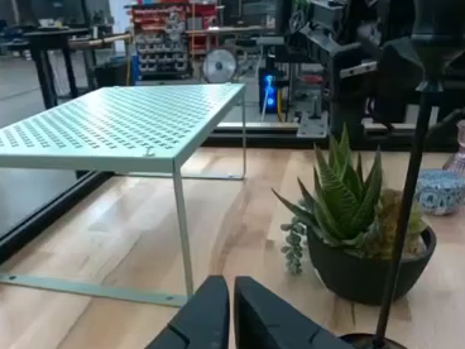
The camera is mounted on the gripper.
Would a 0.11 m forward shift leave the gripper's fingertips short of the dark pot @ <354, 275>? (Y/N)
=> Y
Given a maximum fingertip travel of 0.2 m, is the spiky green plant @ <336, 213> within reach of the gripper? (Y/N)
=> N
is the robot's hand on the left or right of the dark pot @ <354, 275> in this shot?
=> left
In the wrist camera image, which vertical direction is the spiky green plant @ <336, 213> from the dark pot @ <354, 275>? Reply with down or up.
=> up
